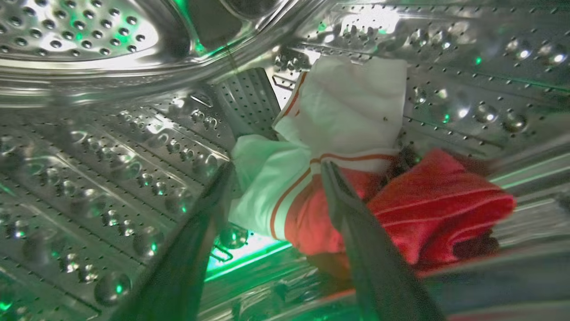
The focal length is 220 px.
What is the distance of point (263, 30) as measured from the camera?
0.28 m

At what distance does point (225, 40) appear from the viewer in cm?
28.3

